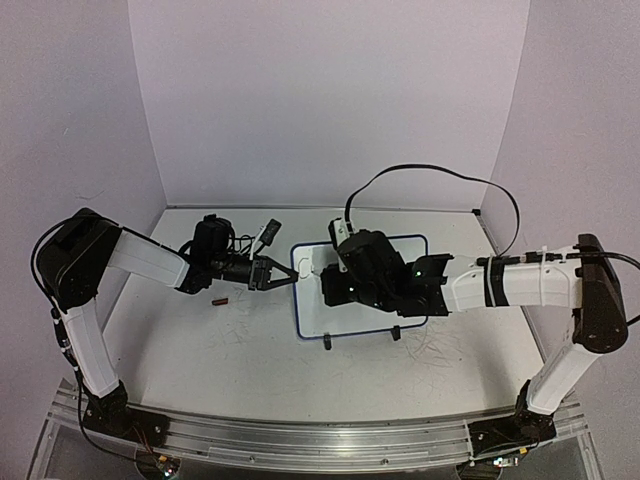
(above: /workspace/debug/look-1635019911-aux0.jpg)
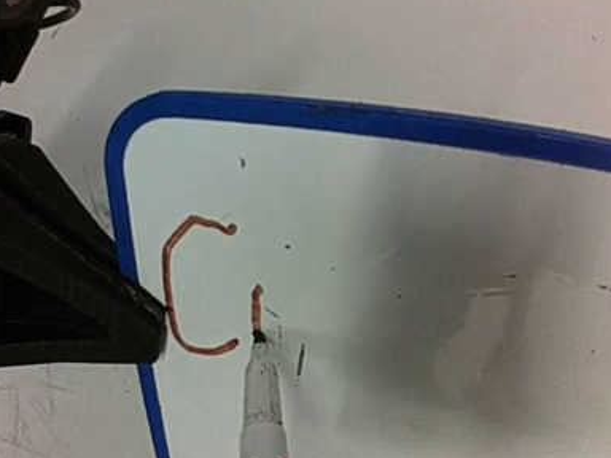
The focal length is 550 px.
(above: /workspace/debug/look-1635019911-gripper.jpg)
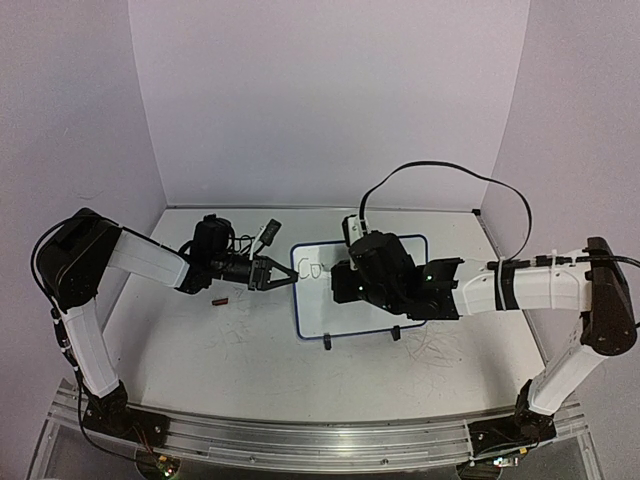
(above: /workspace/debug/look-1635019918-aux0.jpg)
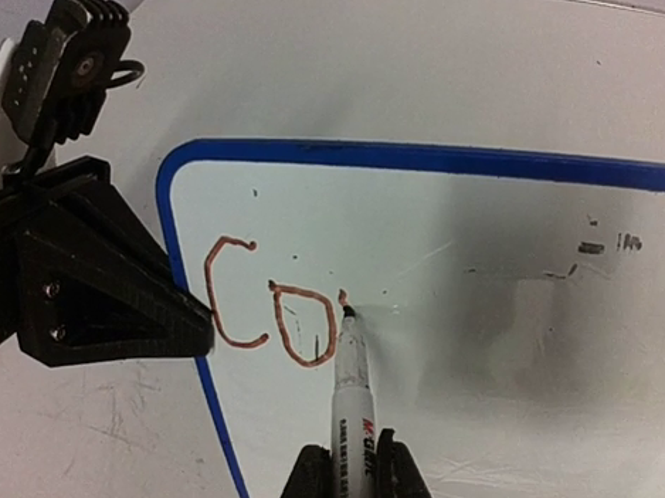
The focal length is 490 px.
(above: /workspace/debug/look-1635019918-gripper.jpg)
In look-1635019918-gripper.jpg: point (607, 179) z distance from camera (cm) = 9.7
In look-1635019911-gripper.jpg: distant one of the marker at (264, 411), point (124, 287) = point (124, 287)
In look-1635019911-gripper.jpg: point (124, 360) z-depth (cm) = 15.5
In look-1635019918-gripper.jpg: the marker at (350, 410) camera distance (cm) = 10.1
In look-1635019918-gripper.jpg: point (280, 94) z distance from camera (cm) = 45.6
